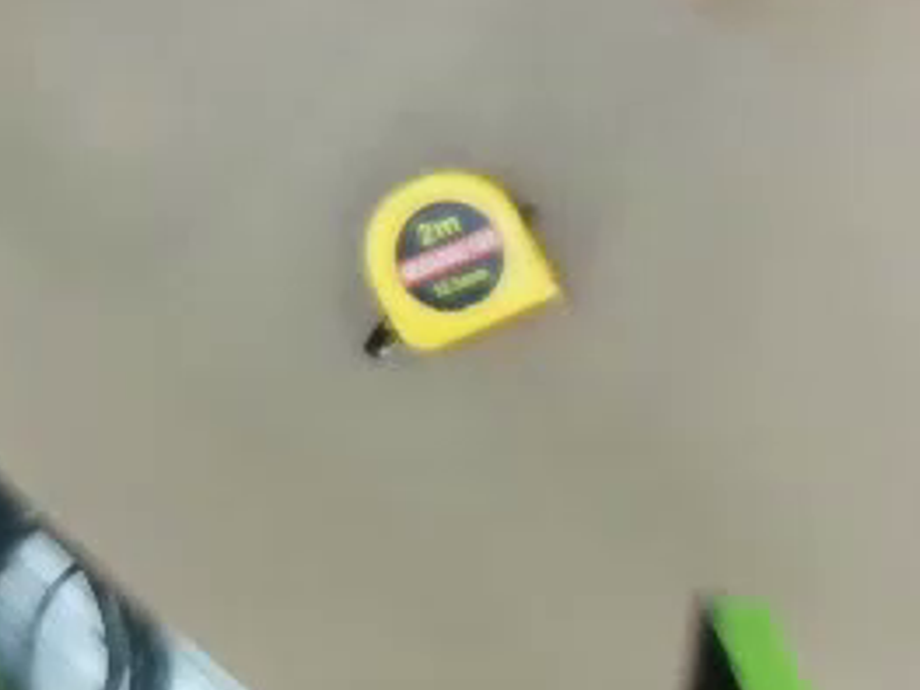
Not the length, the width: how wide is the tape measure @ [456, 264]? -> About 0.060 meters.
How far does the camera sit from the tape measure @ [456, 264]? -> Maybe 0.440 meters.
